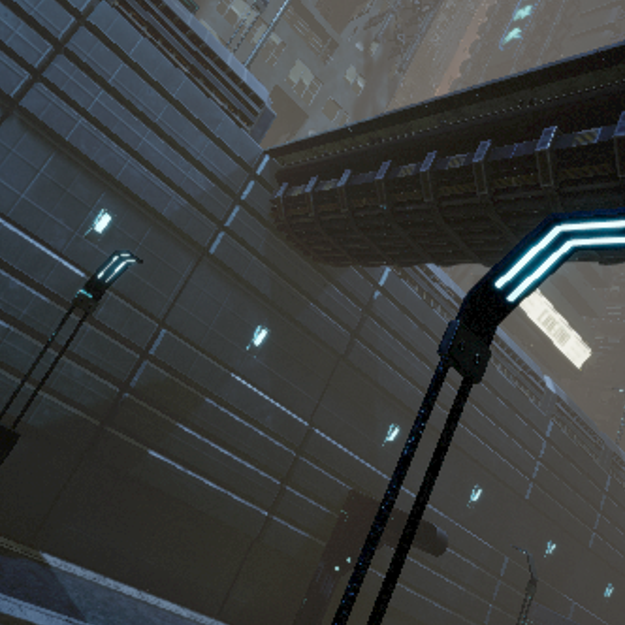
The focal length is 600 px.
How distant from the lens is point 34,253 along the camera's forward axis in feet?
44.4

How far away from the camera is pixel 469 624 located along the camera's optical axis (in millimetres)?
24382

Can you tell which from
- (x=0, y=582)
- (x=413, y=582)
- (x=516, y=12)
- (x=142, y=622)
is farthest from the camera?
(x=516, y=12)

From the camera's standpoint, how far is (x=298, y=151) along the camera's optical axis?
16963mm

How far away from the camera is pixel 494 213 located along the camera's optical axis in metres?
12.0

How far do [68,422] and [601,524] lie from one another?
26.2 metres

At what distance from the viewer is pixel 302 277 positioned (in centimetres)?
1847

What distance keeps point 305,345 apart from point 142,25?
10393 millimetres

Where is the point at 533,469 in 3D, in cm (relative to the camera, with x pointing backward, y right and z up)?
(-2674, 919, -648)

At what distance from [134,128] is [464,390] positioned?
43.6 feet

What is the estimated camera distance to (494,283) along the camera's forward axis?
3.91m

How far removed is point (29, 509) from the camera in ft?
46.2

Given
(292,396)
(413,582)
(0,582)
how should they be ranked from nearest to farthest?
(0,582) → (292,396) → (413,582)

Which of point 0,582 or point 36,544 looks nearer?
point 0,582

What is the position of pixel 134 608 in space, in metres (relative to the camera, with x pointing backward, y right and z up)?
(-14.01, -4.08, -6.64)

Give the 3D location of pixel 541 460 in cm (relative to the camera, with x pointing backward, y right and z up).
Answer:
(-2720, 968, -619)

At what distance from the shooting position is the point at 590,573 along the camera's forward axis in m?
30.4

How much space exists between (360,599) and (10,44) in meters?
19.4

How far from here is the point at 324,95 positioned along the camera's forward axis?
36795mm

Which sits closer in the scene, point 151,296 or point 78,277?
point 78,277

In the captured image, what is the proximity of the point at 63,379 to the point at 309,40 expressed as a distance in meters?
30.3

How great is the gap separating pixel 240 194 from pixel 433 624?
16946 mm
